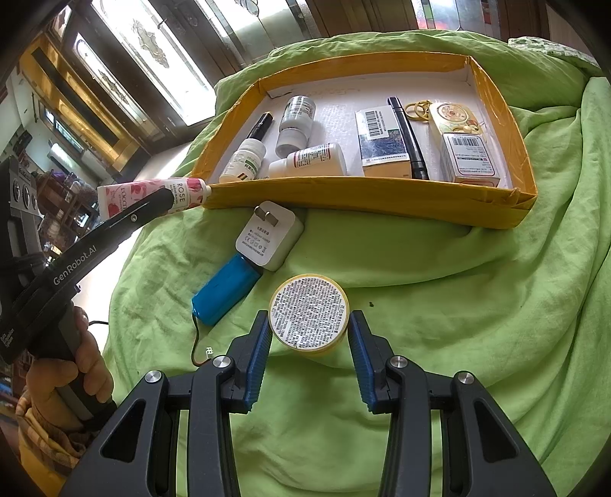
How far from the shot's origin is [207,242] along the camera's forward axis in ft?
0.732

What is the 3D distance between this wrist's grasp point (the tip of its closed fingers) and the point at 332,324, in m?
0.026

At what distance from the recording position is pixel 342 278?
15.8 centimetres

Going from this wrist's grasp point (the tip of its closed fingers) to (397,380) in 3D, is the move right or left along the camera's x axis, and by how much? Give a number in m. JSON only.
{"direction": "right", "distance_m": 0.030}

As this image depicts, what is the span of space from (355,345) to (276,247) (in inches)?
4.07

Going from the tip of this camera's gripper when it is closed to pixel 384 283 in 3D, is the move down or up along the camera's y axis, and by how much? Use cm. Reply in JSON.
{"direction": "up", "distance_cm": 2.0}

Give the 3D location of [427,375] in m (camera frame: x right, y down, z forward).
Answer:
(0.045, 0.044, 0.072)

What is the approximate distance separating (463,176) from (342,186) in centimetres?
8.1

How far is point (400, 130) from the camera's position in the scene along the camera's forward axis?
14.9 cm

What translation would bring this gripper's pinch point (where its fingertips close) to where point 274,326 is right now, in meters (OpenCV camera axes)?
(-0.017, -0.004, -0.021)

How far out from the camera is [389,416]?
112mm

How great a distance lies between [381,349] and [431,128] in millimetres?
201

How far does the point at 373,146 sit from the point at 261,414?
0.198m

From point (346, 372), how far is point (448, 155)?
16.1 centimetres

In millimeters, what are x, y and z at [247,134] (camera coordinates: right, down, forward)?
(-81, -168, 279)

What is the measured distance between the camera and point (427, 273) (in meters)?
0.140

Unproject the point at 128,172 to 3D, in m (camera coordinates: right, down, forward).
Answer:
(-2.018, -0.967, 1.953)

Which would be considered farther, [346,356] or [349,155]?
[349,155]

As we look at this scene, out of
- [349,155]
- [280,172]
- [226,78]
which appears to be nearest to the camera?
[280,172]

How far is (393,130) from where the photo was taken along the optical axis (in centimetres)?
14.9

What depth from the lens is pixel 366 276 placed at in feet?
0.506

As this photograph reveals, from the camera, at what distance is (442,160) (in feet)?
0.487

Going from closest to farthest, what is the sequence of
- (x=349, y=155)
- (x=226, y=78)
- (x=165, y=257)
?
(x=349, y=155) → (x=165, y=257) → (x=226, y=78)

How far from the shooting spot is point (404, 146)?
0.141 meters

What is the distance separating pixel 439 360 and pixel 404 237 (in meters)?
0.087

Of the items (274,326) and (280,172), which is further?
(280,172)

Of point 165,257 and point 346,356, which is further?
point 165,257
